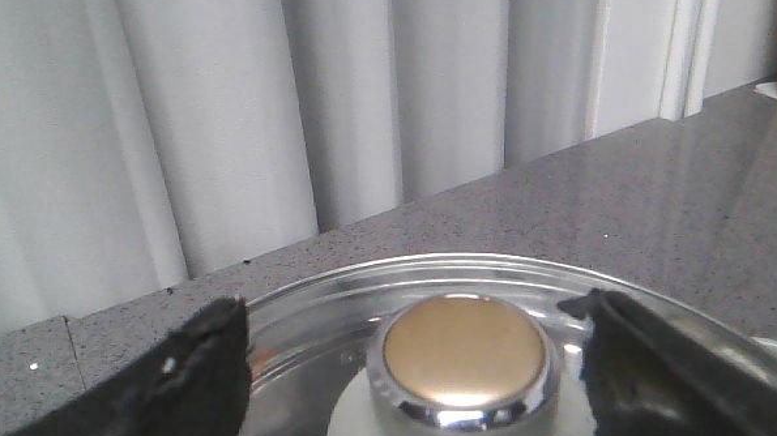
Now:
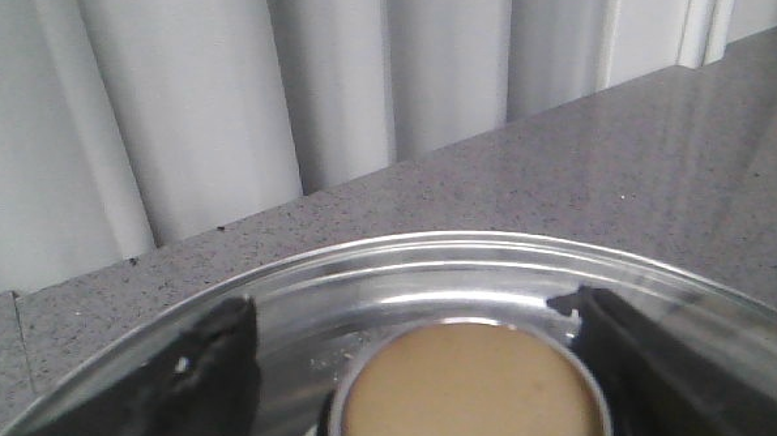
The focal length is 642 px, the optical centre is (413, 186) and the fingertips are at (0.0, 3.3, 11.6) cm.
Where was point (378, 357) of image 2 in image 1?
[401, 318]
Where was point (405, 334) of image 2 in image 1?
[418, 305]
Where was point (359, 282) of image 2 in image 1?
[371, 296]
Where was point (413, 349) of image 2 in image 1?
[425, 312]
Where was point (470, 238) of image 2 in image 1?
[468, 258]
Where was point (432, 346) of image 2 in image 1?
[438, 310]
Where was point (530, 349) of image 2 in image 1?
[502, 309]
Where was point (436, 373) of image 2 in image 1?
[438, 323]
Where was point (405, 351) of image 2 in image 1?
[419, 314]
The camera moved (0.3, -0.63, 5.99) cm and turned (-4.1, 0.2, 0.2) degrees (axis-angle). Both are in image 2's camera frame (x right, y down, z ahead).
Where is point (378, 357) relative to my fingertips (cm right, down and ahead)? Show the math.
Match in image 1: (401, 318)
Lens distortion: small
Corrected for the turn = (401, 318) rotated by (4.1, -0.2, -0.2) degrees = (399, 271)
Parallax in y = 271 - 357 = -86 px
Pixels from centre = 271 - 186 = 85 px
Depth = (focal length * move down - pixels from centre * move ahead) / parallax = (642 * (-0.63) - 85 * 5.99) / (-86) = (-404.46 - 509.15) / (-86) = -913.61 / (-86) = 10.6 cm
Right of the camera = (x - centre x) * depth / focal length = (378 - 413) * 10.6 / 642 = -0.6 cm
Down from the camera = (y - centre y) * depth / focal length = (357 - 186) * 10.6 / 642 = 2.8 cm
From the fingertips = (right, down, depth) - fingertips = (-0.6, 2.8, 10.6) - (0.0, 3.3, 11.6) = (-0.6, -0.5, -1.0) cm
If I closed now, would that point be between the fingertips? yes
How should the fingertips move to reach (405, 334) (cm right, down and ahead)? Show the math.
Match in image 1: (418, 305)
Lens distortion: small
Corrected for the turn = (418, 305) rotated by (4.1, -0.2, -0.2) degrees = (416, 258)
Parallax in y = 258 - 334 = -76 px
Pixels from centre = 258 - 186 = 72 px
Depth = (focal length * move down - pixels from centre * move ahead) / parallax = (642 * (-0.63) - 72 * 5.99) / (-76) = (-404.46 - 431.28) / (-76) = -835.74 / (-76) = 11.0 cm
Right of the camera = (x - centre x) * depth / focal length = (405 - 413) * 11.0 / 642 = -0.1 cm
Down from the camera = (y - centre y) * depth / focal length = (334 - 186) * 11.0 / 642 = 2.5 cm
From the fingertips = (right, down, depth) - fingertips = (-0.1, 2.5, 11.0) - (0.0, 3.3, 11.6) = (-0.1, -0.8, -0.6) cm
If I closed now, would that point be between the fingertips? yes
